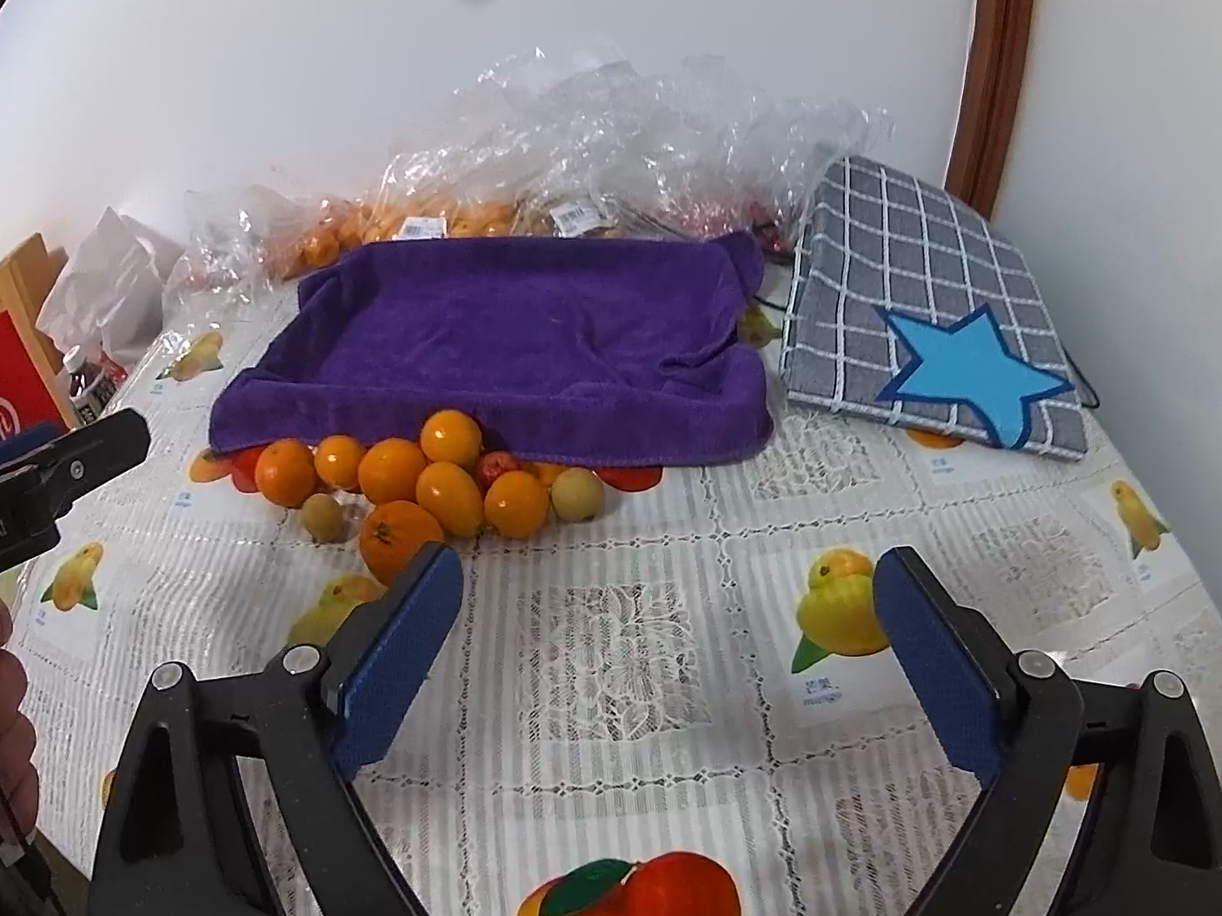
Taking the blue star as reference, the purple towel seen at column 601, row 353 appears on the left side in the photo.
direction to move the blue star to reach the small tan round fruit seen at column 576, row 494, left or right: left
The answer for where the small tan round fruit seen at column 576, row 494 is vertically in the image relative to the purple towel seen at column 601, row 353 is down.
